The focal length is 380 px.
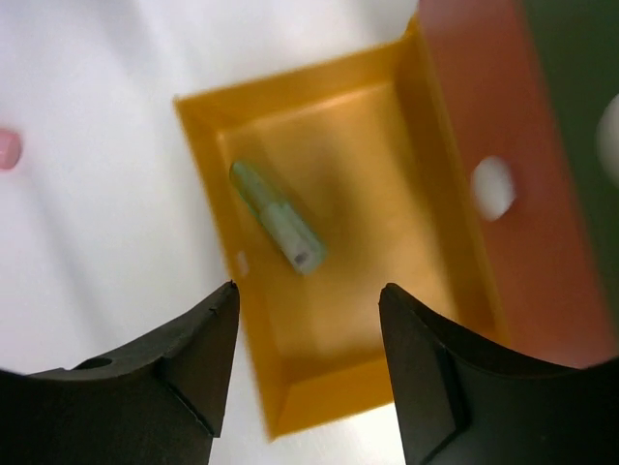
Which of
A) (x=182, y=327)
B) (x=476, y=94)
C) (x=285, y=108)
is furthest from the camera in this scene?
(x=285, y=108)

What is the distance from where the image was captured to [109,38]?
0.258 metres

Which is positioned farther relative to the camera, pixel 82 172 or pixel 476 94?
pixel 82 172

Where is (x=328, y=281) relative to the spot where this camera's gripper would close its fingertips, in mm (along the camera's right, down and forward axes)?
(11, 7, 102)

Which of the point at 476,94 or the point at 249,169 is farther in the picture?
the point at 249,169

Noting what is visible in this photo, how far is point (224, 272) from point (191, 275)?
22 mm

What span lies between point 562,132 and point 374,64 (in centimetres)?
13.9

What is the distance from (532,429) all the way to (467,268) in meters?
0.205

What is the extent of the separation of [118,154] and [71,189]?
1.59 inches

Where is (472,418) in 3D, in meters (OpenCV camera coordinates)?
(0.027, 0.032, 0.066)

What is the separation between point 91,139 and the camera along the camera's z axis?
0.257 meters

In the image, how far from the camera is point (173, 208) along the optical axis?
0.839ft

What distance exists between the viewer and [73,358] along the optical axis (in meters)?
0.255

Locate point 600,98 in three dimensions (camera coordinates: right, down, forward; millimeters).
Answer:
(65, -32, 86)

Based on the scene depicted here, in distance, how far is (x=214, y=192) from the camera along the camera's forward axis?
20.7 cm

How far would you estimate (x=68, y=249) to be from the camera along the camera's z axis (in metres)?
0.256

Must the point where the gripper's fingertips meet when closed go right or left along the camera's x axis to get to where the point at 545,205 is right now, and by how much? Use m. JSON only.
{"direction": "right", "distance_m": 0.075}

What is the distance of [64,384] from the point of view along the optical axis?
1.71 inches

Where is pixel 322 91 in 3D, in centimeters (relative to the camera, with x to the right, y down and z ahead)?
(0.4, -9.0, 23.5)

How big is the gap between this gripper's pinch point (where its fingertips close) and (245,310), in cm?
6.4

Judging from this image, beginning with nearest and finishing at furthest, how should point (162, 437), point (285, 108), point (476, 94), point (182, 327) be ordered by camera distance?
point (162, 437)
point (182, 327)
point (476, 94)
point (285, 108)

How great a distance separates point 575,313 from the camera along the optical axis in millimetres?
118

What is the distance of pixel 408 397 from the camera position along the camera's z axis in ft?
0.351

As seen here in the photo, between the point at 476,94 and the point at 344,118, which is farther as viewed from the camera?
the point at 344,118

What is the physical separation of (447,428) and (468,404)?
0.014 m

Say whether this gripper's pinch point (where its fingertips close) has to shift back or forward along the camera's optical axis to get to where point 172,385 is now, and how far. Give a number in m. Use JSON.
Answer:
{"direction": "back", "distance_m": 0.072}

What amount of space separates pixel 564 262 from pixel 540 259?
0.013 metres
